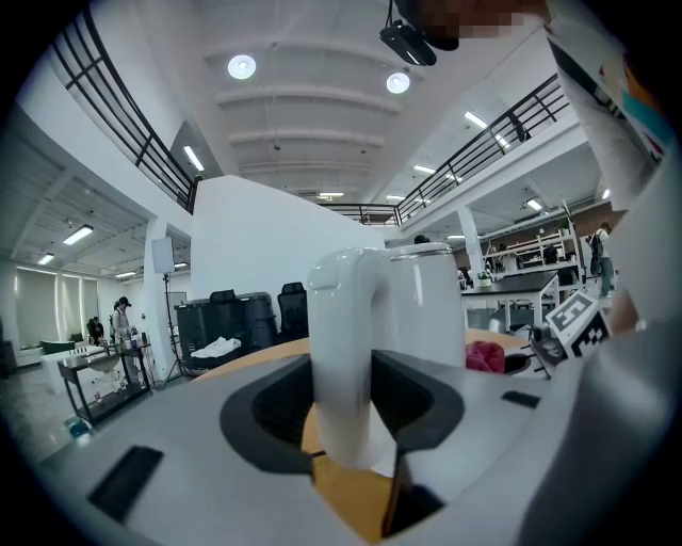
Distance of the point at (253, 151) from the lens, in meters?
4.814
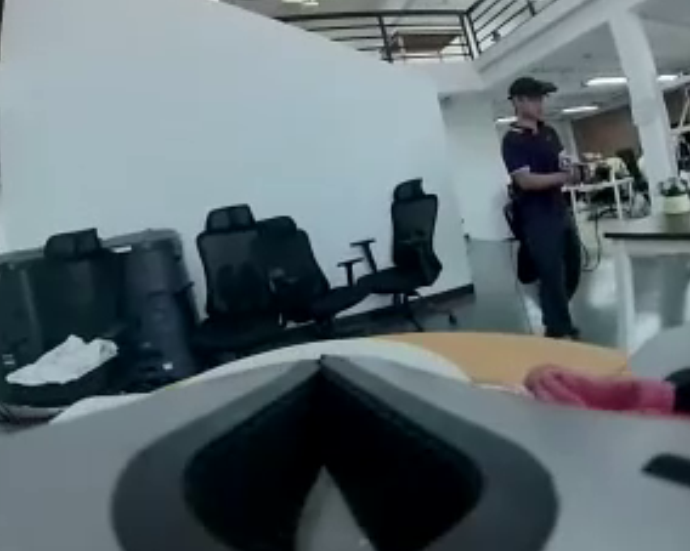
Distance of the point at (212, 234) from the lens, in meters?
2.433
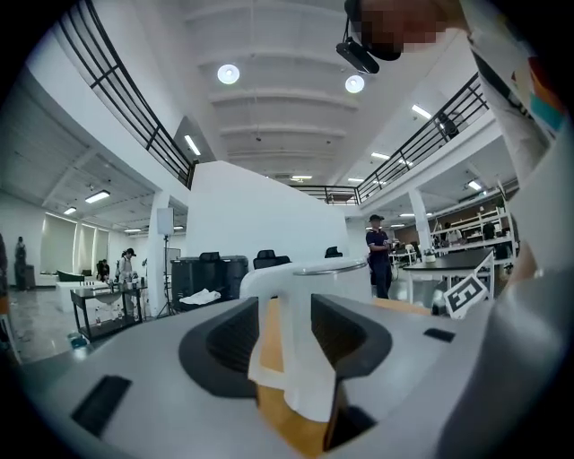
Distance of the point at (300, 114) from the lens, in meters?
4.636
